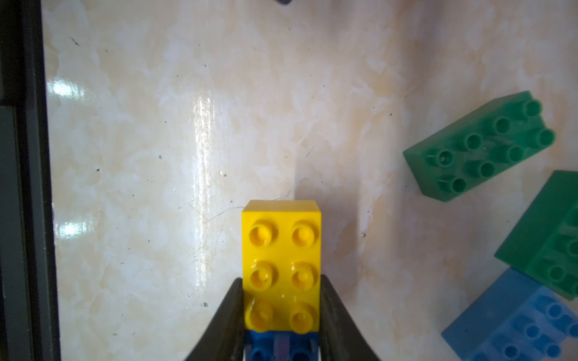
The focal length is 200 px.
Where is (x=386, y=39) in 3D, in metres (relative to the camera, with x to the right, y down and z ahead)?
(0.066, -0.080, 0.128)

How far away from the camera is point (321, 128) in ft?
0.440

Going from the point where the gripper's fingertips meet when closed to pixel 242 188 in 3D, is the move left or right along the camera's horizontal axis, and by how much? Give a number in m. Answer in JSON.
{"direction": "left", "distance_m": 0.028}

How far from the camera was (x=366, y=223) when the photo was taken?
138mm

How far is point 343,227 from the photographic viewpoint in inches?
5.48

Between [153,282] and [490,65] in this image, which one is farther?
[153,282]

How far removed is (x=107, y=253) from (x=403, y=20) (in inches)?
9.92

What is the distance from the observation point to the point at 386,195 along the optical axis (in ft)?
0.446

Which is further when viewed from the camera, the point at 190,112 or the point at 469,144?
the point at 190,112

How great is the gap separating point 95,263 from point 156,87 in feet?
0.426

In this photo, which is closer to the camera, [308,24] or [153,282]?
[308,24]

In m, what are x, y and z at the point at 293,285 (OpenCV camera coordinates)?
(0.004, 0.040, 0.079)

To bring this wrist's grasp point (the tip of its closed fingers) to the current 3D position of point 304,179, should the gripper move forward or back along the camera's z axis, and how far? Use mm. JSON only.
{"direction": "forward", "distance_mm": 43}

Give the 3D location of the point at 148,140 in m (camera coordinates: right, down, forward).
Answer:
(-0.093, -0.022, 0.141)

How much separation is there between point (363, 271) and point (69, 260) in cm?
21.7

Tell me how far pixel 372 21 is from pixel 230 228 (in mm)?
156

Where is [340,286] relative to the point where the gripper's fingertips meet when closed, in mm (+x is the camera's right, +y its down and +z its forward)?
(40, 22, 48)

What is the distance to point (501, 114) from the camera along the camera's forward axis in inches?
4.38

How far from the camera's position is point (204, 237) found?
145 millimetres

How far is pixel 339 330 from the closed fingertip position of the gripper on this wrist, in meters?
0.036

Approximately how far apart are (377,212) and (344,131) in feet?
0.183

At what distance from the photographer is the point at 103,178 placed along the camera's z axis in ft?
0.476

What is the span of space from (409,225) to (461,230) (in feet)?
0.113

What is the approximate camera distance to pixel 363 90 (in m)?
0.131

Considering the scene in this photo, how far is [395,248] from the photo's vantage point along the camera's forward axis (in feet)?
0.456
